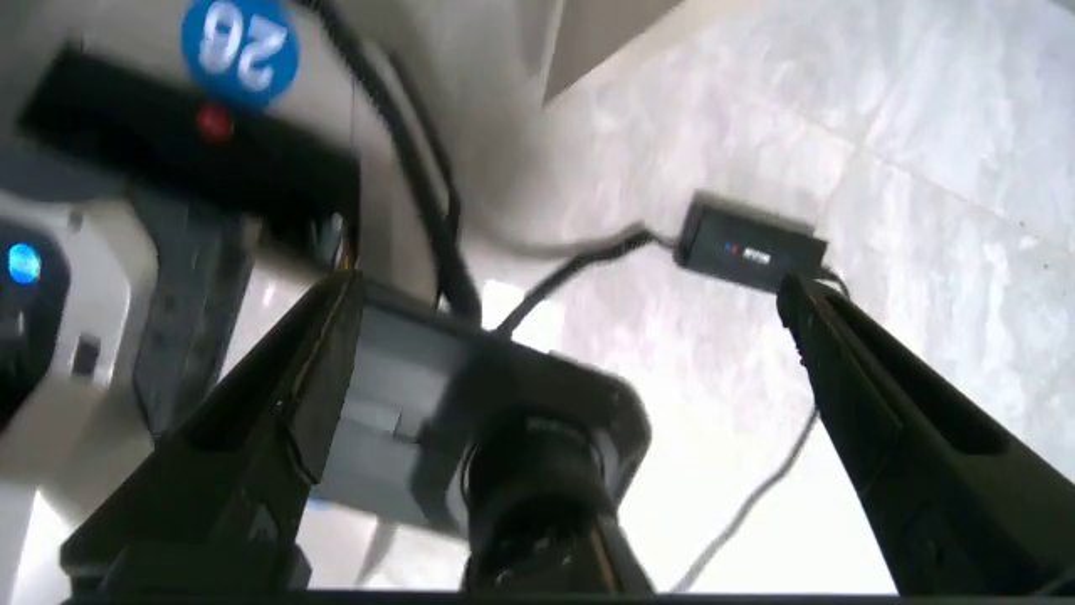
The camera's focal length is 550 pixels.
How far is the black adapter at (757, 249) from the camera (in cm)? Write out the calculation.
Physical span ≈ 21.0 cm
Opposite edges: (684, 228), (819, 268)
Span in the image = sqrt((819 - 684)^2 + (268 - 228)^2) = 141 px
Distance = focal length * physical span / span in the image = 550 * 21.0 / 141 = 81.9 cm
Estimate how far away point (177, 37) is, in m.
0.47
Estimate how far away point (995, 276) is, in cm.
88.1
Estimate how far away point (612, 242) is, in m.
0.81
